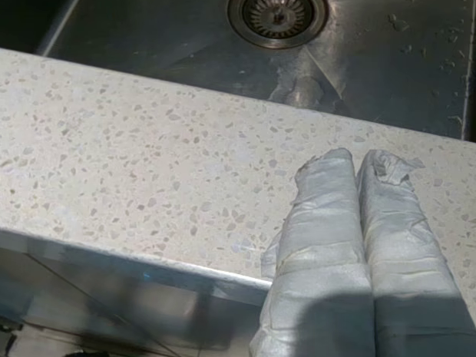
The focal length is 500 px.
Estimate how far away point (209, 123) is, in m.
0.255
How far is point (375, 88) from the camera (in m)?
0.535
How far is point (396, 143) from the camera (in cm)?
25.4
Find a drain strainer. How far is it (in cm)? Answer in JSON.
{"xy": [278, 10], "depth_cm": 58.0}
